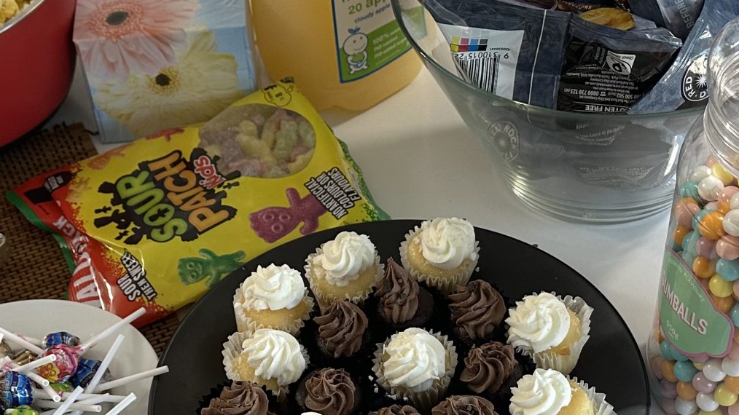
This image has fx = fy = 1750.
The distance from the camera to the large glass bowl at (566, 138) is 934 mm.
